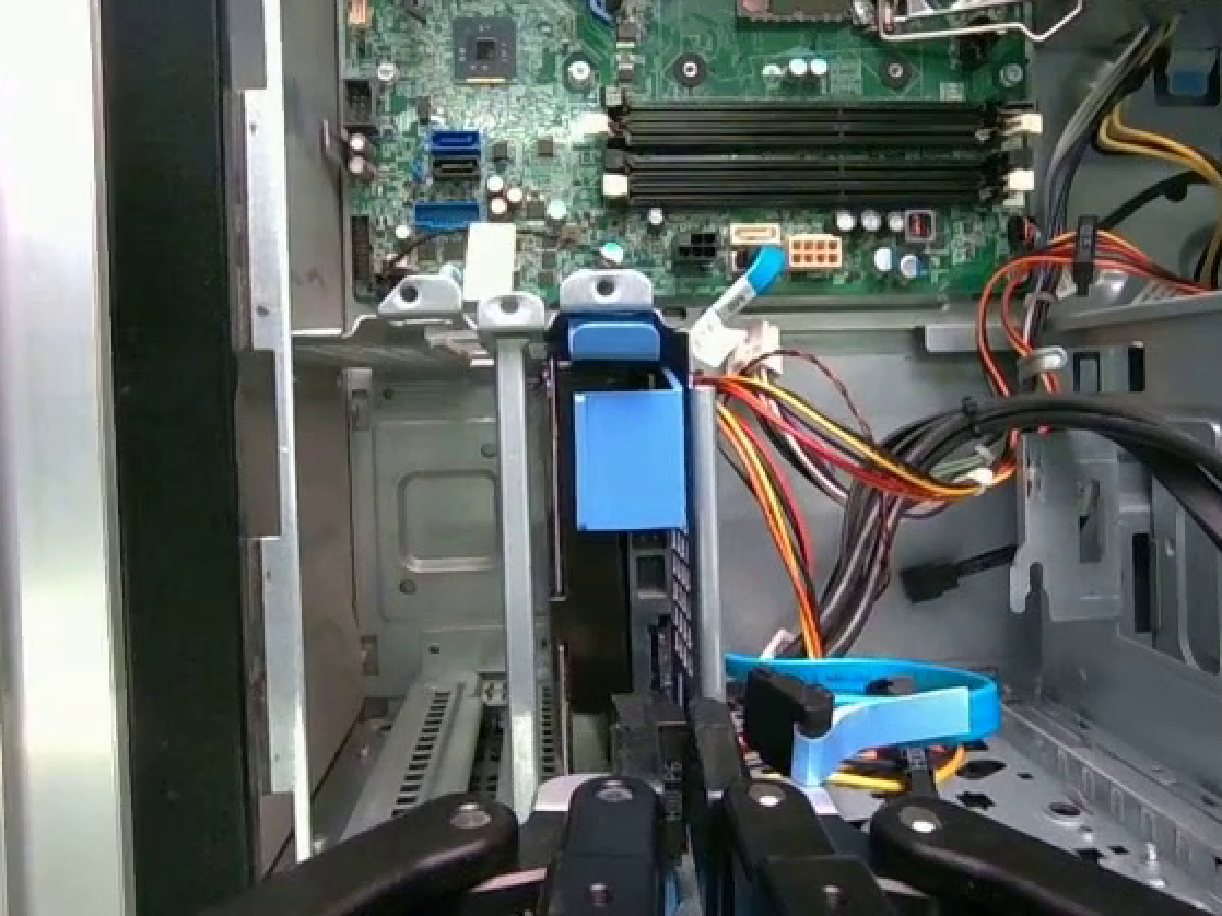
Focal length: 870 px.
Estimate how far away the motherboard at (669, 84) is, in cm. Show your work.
True size ≈ 24.5 cm
Edge pixels: (344, 84), (1026, 84)
Apparent size = 1026 - 344 = 682 px
Depth = focal length * true size / apparent size = 870 * 24.5 / 682 = 31.3 cm
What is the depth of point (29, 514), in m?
0.309
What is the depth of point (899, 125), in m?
0.309
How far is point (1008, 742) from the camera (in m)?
0.282
